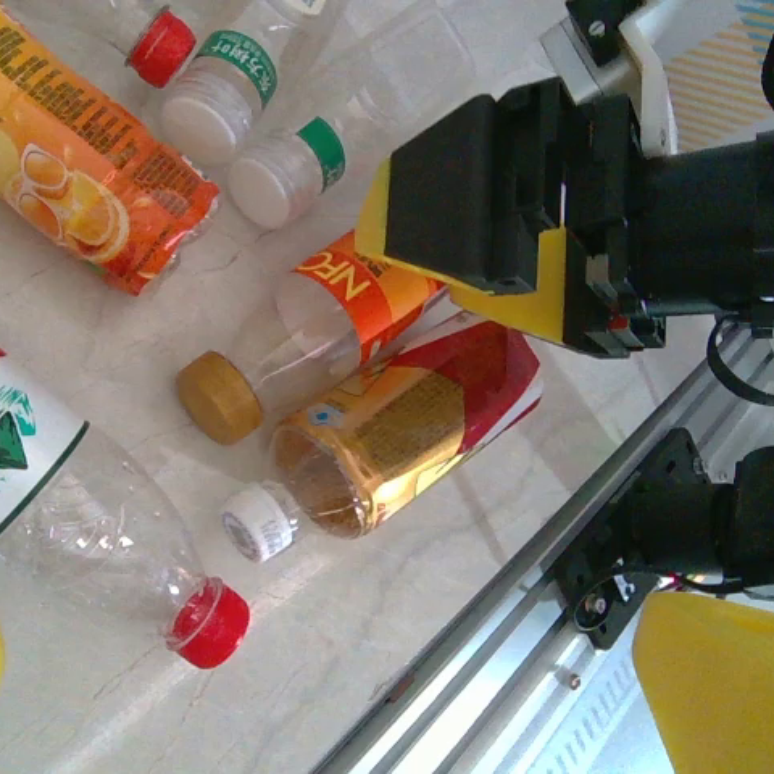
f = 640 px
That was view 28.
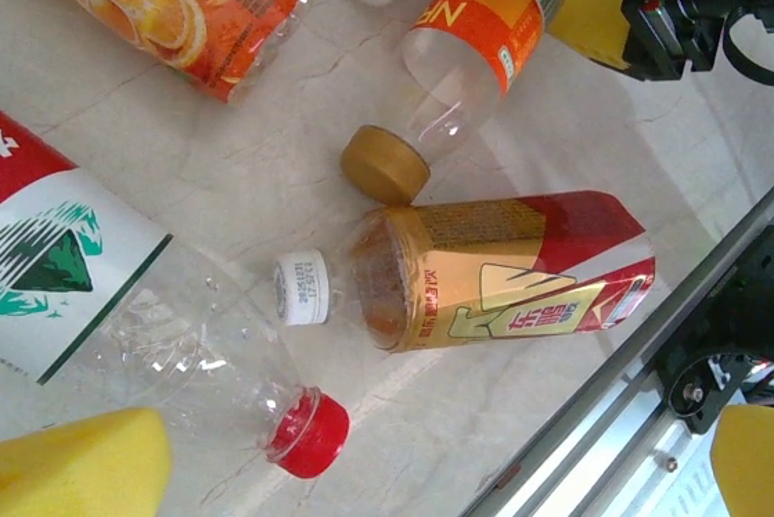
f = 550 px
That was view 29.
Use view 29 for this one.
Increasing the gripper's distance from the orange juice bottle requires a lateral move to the left.
